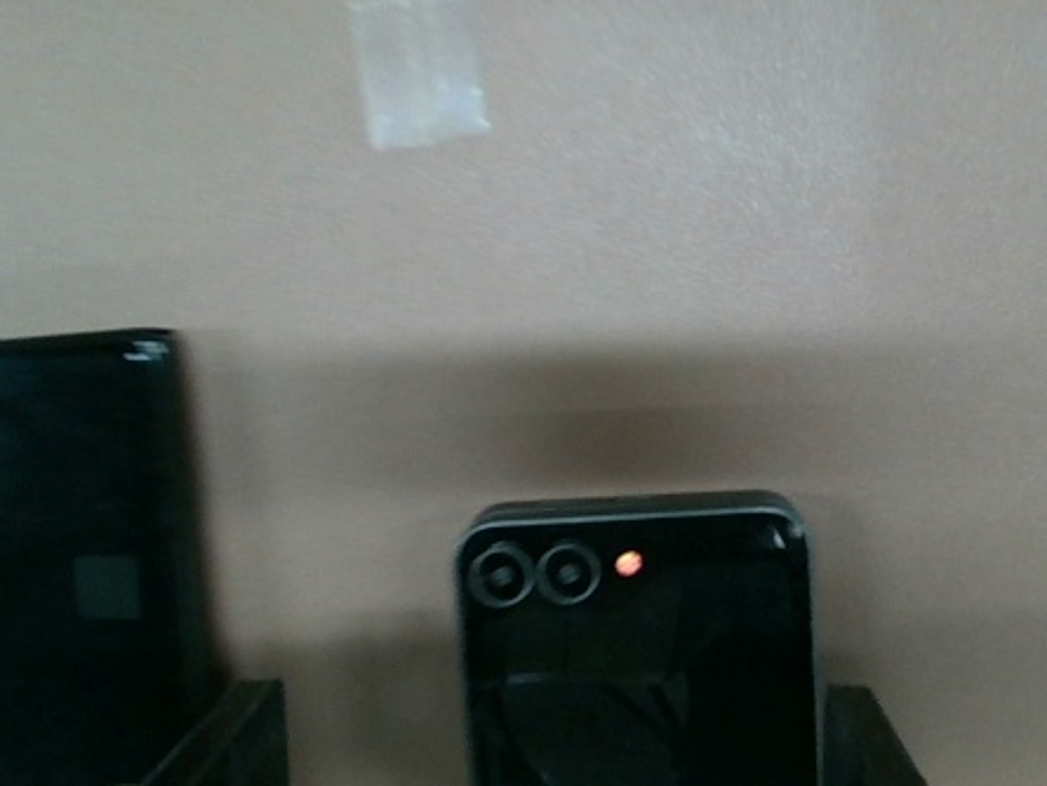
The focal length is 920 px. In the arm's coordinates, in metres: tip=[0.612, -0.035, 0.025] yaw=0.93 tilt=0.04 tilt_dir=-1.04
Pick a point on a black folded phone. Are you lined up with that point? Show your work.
Black folded phone: pixel (645, 704)
Where the gripper would land: (557, 705)
Offset right in the picture ≈ 0.016 m
Offset up in the picture ≈ 0.002 m
Picture right, in the arm's axes = (cos(yaw), sin(yaw)) = (cos(0.93), sin(0.93)) = (0.598, 0.802)
Picture up, in the arm's axes = (-sin(yaw), cos(yaw)) = (-0.802, 0.598)
Move = offset right * picture right + offset up * picture up = 0.016 * (0.598, 0.802) + 0.002 * (-0.802, 0.598) = (0.008, 0.014) m
Goal = tip + move = (0.612, -0.035) + (0.008, 0.014) = (0.620, -0.021) m
Distance to move = sqrt(0.008^2 + 0.014^2) = 0.016 m
Lined up (within 0.02 m)? 0.016 < 0.02, so yes
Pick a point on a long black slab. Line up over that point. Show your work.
Long black slab: pixel (22, 577)
Where the gripper would land: (557, 705)
Offset right in the picture ≈ -0.110 m
Offset up in the picture ≈ 0.017 m
Picture right, in the arm's axes = (cos(yaw), sin(yaw)) = (cos(0.93), sin(0.93)) = (0.598, 0.802)
Picture up, in the arm's axes = (-sin(yaw), cos(yaw)) = (-0.802, 0.598)
Move = offset right * picture right + offset up * picture up = -0.110 * (0.598, 0.802) + 0.017 * (-0.802, 0.598) = (-0.079, -0.078) m
Goal = tip + move = (0.612, -0.035) + (-0.079, -0.078) = (0.533, -0.113) m
Distance to move = sqrt((-0.079)^2 + (-0.078)^2) = 0.111 m
Lined up already (within 0.02 m)? 0.111 >= 0.02, so no
